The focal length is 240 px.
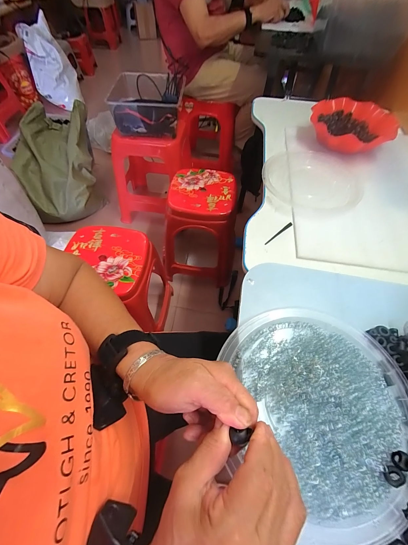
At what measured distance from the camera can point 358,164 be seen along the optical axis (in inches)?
23.90

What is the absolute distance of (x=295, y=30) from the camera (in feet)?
3.020

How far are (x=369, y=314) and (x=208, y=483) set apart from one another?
0.320 m

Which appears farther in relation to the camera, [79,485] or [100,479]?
[100,479]

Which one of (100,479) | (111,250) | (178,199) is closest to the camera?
(100,479)

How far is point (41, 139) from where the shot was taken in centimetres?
136.8

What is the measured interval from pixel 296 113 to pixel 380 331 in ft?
2.582

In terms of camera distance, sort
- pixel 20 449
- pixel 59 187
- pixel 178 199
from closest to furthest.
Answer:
pixel 20 449
pixel 178 199
pixel 59 187

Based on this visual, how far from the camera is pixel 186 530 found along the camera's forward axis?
0.152 m

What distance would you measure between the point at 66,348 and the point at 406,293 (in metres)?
0.457

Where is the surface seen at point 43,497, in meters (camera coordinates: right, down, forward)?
(-0.104, 0.146, 0.147)

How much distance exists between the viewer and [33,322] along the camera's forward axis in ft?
0.608

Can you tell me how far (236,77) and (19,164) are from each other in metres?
1.213

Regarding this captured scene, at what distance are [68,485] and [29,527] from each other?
0.028 m

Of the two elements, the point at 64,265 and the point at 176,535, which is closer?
the point at 176,535

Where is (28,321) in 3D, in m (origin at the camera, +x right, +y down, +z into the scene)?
(-0.140, 0.039, 0.182)

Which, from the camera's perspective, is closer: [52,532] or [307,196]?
[52,532]

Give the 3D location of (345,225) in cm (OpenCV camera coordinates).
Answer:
(30.3, -10.1, 52.6)

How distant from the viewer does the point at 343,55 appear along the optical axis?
2.796 ft

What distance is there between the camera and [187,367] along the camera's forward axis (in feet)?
0.681

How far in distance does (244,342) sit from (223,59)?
1330 millimetres

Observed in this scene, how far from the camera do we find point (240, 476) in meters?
0.159

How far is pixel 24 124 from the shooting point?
135.6cm
